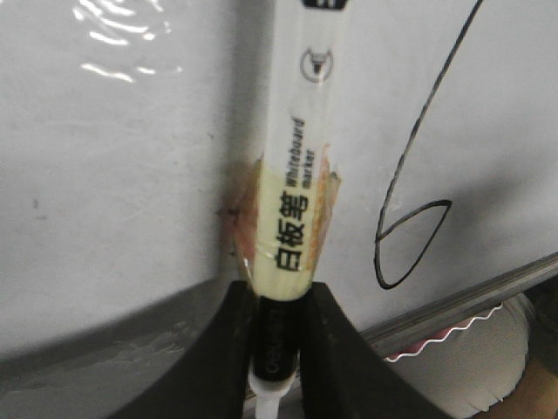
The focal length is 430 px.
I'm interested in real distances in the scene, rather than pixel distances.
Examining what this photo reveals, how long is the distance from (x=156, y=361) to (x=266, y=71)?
91mm

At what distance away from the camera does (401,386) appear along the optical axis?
0.233ft

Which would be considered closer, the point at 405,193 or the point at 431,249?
the point at 405,193

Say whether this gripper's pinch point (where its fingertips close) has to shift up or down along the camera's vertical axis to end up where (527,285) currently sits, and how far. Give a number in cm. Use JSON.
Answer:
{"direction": "down", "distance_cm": 2.9}

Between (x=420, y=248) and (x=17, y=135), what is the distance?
0.540 ft

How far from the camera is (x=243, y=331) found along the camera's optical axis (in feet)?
0.286

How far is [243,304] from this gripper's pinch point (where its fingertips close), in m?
0.022

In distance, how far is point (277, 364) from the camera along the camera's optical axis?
0.106m

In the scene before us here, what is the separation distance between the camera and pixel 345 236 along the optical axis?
15.8 cm

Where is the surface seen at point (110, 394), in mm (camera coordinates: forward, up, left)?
(125, -58, 49)

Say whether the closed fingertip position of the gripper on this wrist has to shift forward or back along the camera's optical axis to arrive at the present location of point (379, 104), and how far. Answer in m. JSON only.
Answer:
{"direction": "forward", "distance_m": 0.019}

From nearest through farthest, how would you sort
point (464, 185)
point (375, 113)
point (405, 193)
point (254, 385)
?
point (254, 385) → point (375, 113) → point (405, 193) → point (464, 185)

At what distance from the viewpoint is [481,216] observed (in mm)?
217

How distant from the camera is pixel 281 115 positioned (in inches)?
3.44

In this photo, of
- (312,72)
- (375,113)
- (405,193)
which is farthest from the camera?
(405,193)

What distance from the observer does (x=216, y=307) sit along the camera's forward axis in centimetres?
13.4

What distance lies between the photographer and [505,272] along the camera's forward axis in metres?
0.272

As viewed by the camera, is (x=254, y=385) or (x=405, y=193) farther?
(x=405, y=193)

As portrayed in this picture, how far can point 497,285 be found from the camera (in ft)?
0.872

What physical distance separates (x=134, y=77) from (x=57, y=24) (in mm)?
16

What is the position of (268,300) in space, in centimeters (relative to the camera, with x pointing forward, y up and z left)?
(10.2, -2.6, 0.3)

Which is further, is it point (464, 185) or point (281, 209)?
point (464, 185)

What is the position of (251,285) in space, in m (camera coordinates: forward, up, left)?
(0.107, -0.023, 0.007)

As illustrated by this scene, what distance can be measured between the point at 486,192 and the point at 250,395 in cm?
14.3

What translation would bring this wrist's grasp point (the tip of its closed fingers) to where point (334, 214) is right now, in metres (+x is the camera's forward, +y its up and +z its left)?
(0.031, 0.025, -0.019)

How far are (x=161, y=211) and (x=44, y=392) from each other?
57 millimetres

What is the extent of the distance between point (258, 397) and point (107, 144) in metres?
0.072
